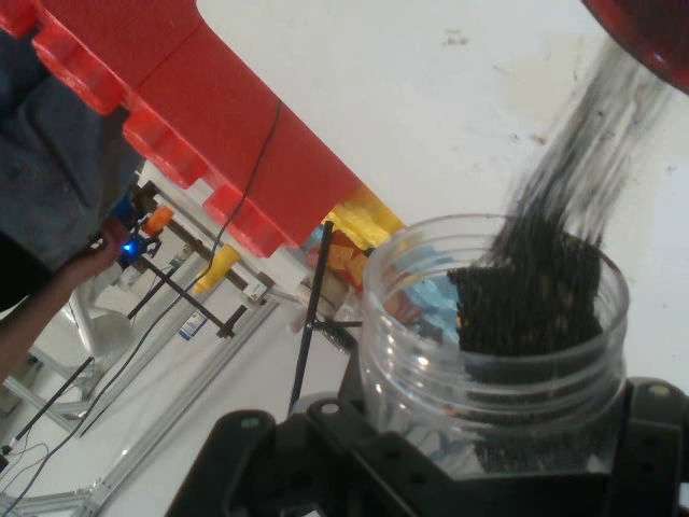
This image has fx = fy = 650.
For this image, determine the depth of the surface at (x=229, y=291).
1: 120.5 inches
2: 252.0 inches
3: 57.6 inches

1: 120.5 inches

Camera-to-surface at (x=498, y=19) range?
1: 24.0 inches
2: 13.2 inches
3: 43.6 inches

2: 13.2 inches

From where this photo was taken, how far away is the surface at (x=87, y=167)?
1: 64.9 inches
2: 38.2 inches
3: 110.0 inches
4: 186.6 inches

2: 38.2 inches

